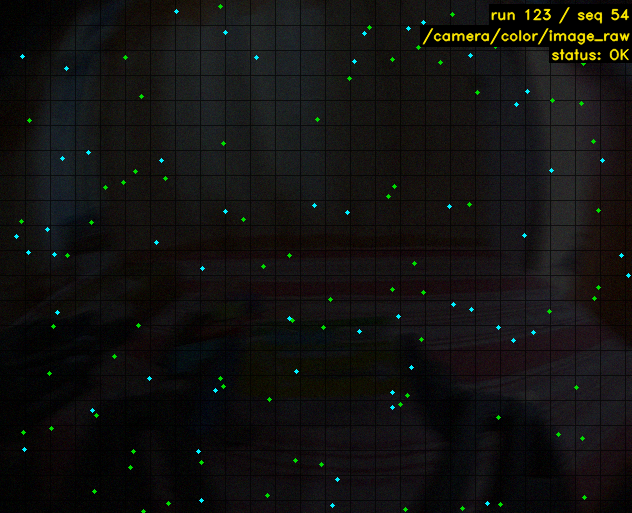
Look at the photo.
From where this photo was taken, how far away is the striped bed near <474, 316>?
The depth is 25.7 cm.
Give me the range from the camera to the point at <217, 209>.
Its depth is about 55.0 cm.
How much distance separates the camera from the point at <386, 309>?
29.5 cm, roughly.
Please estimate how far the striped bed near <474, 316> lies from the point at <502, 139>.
Estimated: 56.1 cm.
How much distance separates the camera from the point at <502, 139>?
Somewhere near 45.0 cm.
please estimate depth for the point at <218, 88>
42.0 cm from the camera.
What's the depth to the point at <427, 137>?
About 42.4 cm from the camera.
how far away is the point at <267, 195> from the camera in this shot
I'd say 50.6 cm.
